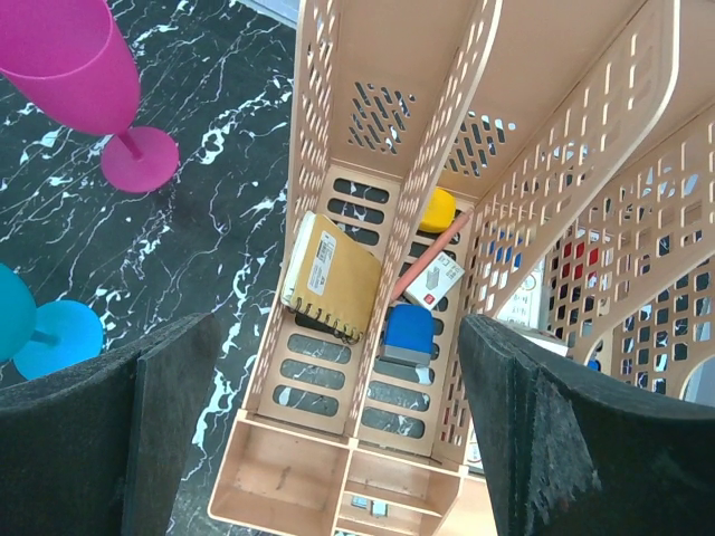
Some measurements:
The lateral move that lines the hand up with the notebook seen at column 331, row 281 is 0.012 m left.
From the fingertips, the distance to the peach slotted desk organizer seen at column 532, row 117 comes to 0.253 m.
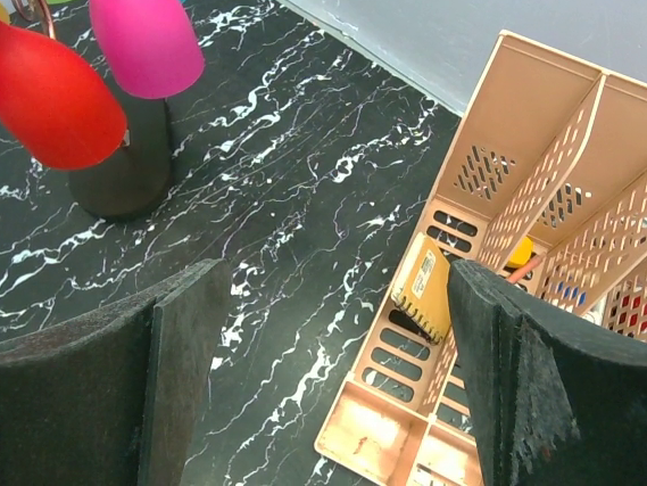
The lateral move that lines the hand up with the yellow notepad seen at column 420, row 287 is 0.073 m right.
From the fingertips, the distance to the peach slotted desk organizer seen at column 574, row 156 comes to 0.229 m.
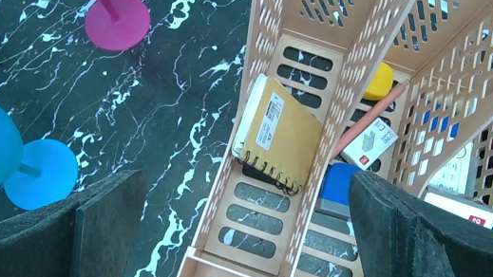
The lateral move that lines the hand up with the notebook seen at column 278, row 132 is 0.024 m right.
